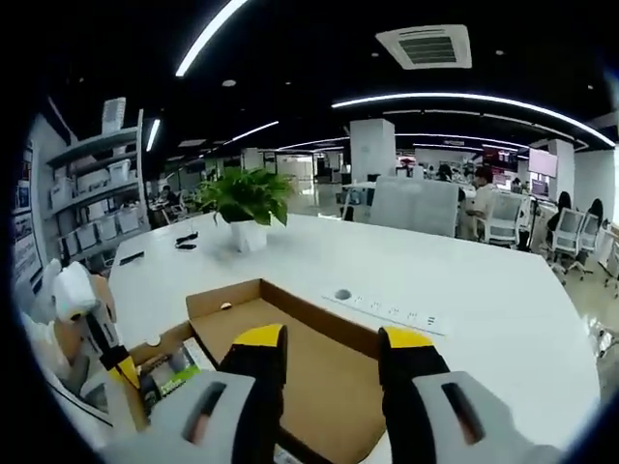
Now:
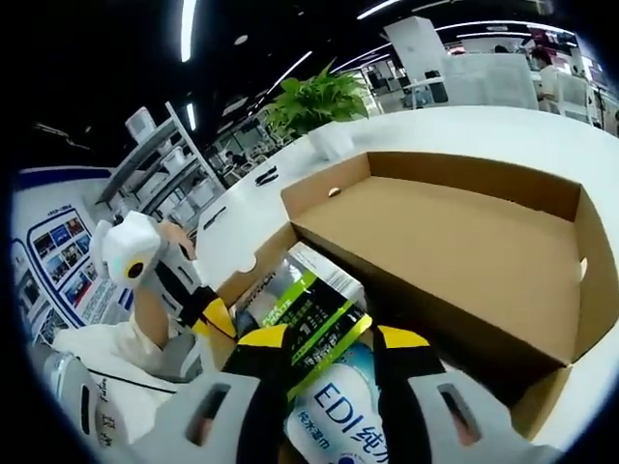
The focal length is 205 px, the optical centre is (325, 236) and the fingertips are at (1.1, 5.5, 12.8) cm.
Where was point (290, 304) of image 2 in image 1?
[180, 382]
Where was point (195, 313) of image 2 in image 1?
[112, 362]
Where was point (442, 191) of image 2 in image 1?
[302, 331]
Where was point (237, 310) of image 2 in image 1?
[142, 371]
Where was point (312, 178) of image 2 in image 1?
[211, 291]
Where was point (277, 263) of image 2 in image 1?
[174, 348]
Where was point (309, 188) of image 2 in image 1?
[208, 299]
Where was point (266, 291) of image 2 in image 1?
[168, 365]
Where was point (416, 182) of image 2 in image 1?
[288, 315]
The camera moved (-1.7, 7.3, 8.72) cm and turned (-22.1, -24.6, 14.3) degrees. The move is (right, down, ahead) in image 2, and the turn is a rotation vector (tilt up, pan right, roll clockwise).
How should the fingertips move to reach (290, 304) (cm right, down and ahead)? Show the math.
Same point in image 1: (180, 382)
Lens distortion: too large to triangulate
Depth ≈ 18.8 cm
Right of the camera ≈ -3.4 cm
Down from the camera ≈ 6.7 cm
Offset = (right, down, depth) − fingertips = (-3.4, 6.7, 18.8) − (1.1, 5.5, 12.8) = (-4.5, 1.2, 6.0) cm
If I closed now, would that point be between the fingertips? no
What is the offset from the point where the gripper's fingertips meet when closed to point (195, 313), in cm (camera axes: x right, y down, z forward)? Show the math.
Same point in image 1: (112, 362)
Lens distortion: too large to triangulate
Depth ≈ 17.4 cm
Right of the camera ≈ -13.8 cm
Down from the camera ≈ 8.3 cm
Offset = (right, down, depth) − fingertips = (-13.8, 8.3, 17.4) − (1.1, 5.5, 12.8) = (-14.9, 2.8, 4.6) cm
If I closed now, would that point be between the fingertips? no
